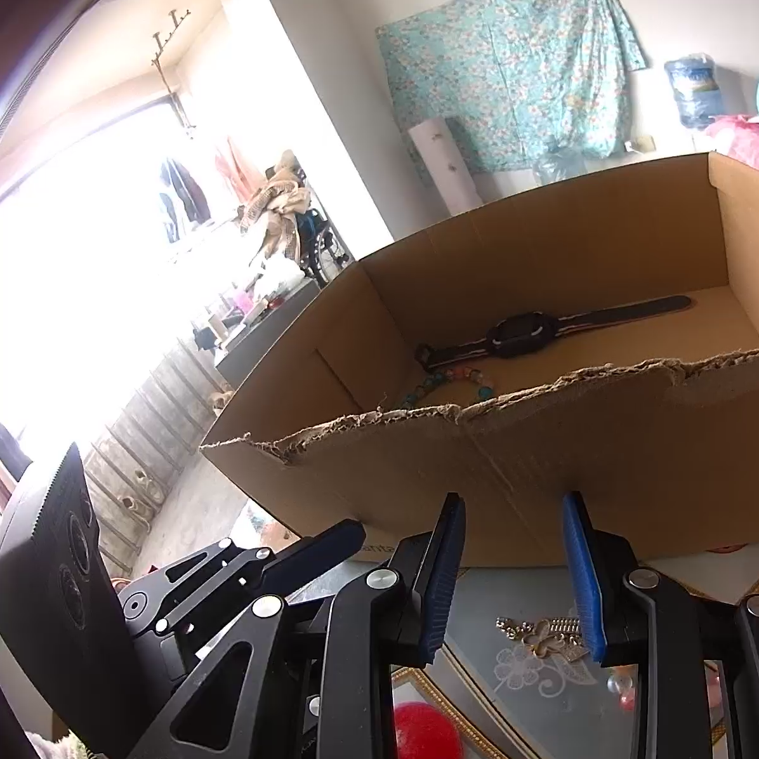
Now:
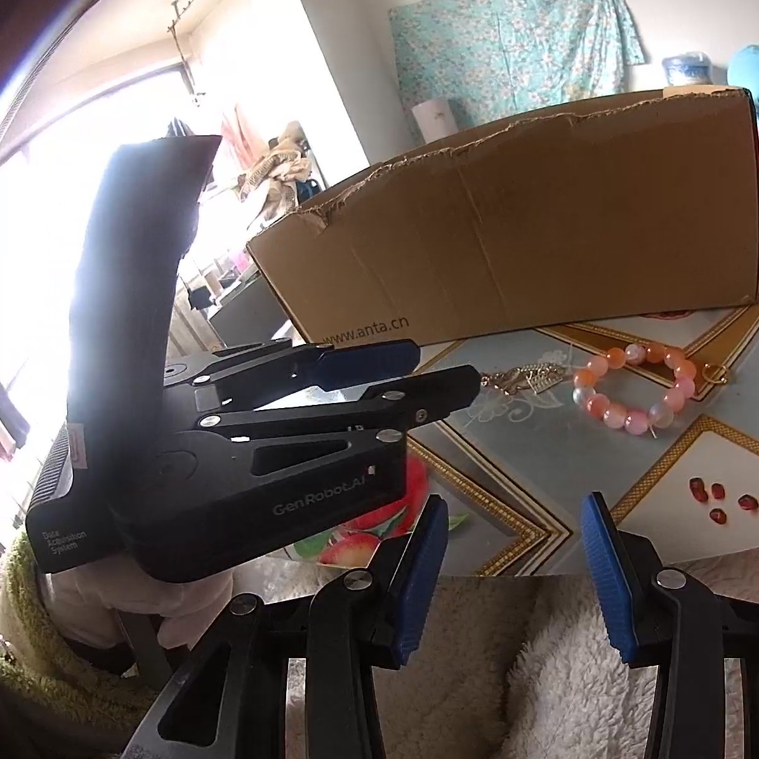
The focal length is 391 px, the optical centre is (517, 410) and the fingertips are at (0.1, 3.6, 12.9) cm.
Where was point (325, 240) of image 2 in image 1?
[293, 476]
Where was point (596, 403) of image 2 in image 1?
[631, 700]
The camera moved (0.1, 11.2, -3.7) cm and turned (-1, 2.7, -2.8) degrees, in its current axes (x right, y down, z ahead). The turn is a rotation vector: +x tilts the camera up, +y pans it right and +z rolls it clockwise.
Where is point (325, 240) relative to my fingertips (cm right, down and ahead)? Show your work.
Match in image 1: (293, 476)
Lens distortion: too large to triangulate
Depth: about 18.6 cm
Right of the camera: about -10.8 cm
Down from the camera: about -9.6 cm
From the fingertips = (right, down, depth) - fingertips = (-10.8, -9.6, 18.6) - (0.1, 3.6, 12.9) = (-10.9, -13.2, 5.7) cm
Between the fingers? no
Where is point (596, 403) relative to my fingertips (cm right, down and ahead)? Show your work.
Match in image 1: (631, 700)
Lens distortion: too large to triangulate
Depth: about 15.3 cm
Right of the camera = (x - centre x) * depth / focal length = (596 - 517) * 15.3 / 391 = 3.1 cm
Down from the camera = (y - centre y) * depth / focal length = (403 - 410) * 15.3 / 391 = -0.3 cm
From the fingertips = (right, down, depth) - fingertips = (3.1, -0.3, 15.3) - (0.1, 3.6, 12.9) = (3.0, -3.9, 2.4) cm
Between the fingers? no
